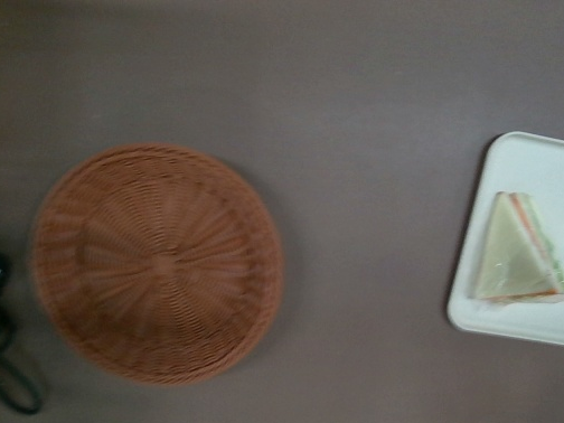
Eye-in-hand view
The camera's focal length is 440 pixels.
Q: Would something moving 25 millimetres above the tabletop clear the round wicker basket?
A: No.
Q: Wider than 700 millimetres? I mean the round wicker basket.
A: No.
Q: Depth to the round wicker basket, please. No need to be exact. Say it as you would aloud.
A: Five hundred forty-seven millimetres.
